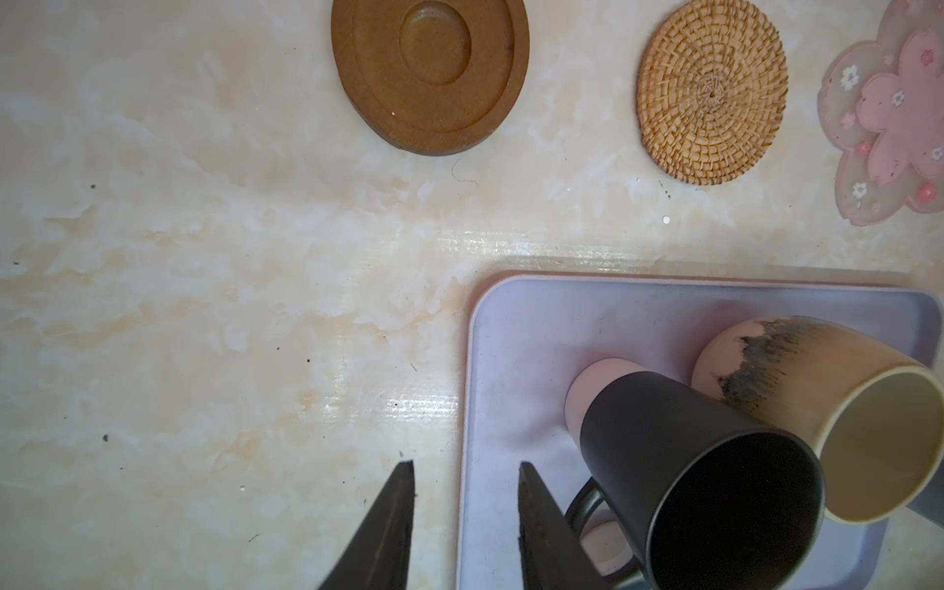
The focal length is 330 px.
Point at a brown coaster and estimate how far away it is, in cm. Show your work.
Pixel: (430, 60)
Edges: (340, 77), (524, 77)
Span in the image = 524 − 340 = 184 px
True span ≈ 10.3 cm
Distance = focal length × true span / span in the image = 330 × 10.3 / 184 = 18.5 cm
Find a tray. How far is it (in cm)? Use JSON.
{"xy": [548, 322], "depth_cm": 22.6}
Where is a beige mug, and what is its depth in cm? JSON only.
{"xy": [814, 377], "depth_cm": 16.9}
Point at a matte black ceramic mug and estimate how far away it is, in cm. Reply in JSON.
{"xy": [713, 488], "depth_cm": 18.5}
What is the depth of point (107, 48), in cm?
17.2
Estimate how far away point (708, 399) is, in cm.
16.7
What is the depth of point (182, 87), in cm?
17.9
